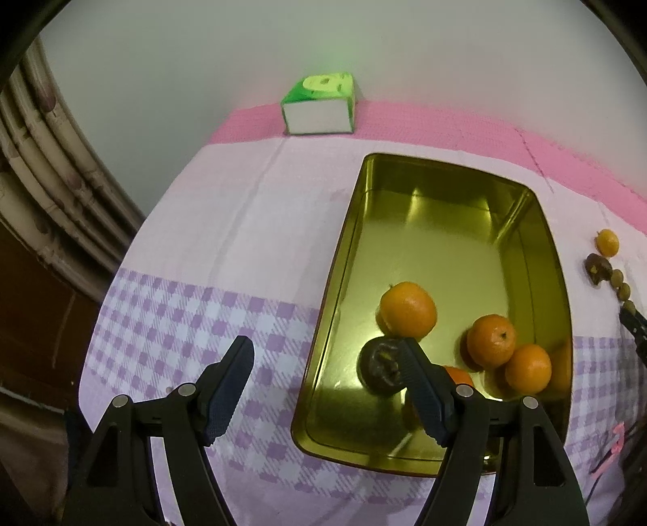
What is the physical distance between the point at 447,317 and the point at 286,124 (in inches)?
12.70

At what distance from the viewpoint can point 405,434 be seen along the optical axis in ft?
0.444

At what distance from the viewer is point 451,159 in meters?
0.266

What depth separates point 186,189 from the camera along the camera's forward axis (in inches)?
11.61

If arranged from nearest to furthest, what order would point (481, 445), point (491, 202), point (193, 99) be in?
1. point (481, 445)
2. point (491, 202)
3. point (193, 99)

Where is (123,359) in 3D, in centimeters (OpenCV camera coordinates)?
(-20.4, 8.7, 18.1)

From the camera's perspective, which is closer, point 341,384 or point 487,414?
point 487,414

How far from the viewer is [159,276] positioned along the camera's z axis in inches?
8.81

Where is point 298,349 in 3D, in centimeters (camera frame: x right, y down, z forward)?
(-1.9, 5.5, 17.4)

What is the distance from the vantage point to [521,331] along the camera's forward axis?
0.155 m

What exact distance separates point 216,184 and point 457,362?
0.327 m

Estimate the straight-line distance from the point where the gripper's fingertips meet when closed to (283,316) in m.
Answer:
0.065

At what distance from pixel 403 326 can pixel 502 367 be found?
9.4cm

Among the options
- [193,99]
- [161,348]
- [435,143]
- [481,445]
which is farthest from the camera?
[193,99]

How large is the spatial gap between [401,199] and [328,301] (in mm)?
146

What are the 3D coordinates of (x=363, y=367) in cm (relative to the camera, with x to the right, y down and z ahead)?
(2.4, 5.8, 14.6)

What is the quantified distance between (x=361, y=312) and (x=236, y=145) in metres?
0.323

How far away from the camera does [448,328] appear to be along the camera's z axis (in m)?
0.168

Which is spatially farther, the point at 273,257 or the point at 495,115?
the point at 495,115

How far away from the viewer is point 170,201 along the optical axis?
28.8cm

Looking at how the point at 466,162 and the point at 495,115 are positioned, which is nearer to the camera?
the point at 466,162

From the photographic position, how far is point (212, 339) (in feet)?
0.603

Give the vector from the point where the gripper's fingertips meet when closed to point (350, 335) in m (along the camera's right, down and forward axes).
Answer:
(0.019, 0.009, 0.044)

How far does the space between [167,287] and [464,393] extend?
0.255 meters

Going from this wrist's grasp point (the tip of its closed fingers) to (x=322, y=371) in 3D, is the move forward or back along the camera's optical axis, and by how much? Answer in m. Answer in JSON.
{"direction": "forward", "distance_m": 0.033}

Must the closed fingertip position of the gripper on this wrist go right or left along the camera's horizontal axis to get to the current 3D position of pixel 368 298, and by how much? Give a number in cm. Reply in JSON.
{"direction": "right", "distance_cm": 3.4}

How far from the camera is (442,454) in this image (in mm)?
123
